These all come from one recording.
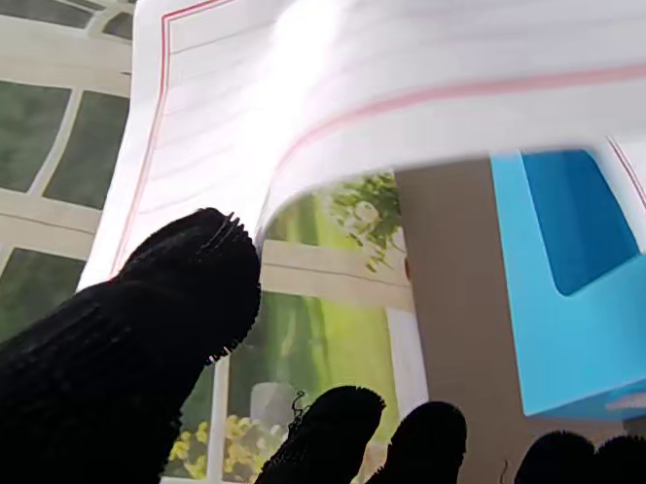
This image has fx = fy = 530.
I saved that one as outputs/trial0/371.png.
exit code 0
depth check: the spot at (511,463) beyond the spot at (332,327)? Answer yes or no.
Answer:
No
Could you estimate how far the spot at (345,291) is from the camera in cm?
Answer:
About 58.1 centimeters
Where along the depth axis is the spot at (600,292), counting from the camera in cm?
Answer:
About 22.7 centimeters
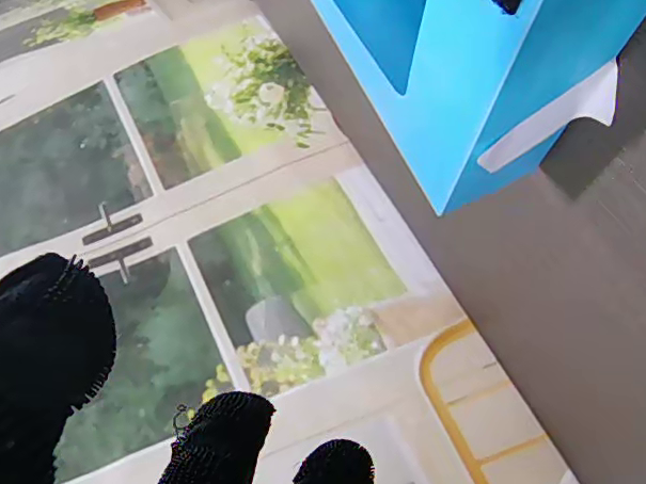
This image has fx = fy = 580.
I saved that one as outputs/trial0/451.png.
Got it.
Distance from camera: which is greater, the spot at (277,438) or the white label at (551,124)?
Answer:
The spot at (277,438)
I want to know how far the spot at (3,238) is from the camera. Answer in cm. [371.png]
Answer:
About 48.5 centimeters
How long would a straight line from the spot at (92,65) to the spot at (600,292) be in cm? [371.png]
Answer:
About 66.4 centimeters
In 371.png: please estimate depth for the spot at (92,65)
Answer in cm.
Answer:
About 68.8 centimeters
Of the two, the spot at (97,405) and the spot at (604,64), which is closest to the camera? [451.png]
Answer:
The spot at (604,64)
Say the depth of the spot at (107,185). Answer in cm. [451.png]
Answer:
About 63.0 centimeters
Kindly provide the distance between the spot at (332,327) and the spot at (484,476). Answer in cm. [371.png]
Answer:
About 20.5 centimeters
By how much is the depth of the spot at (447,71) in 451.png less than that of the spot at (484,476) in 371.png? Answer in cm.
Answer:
15.5 centimeters
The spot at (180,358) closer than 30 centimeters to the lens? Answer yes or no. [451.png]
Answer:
No
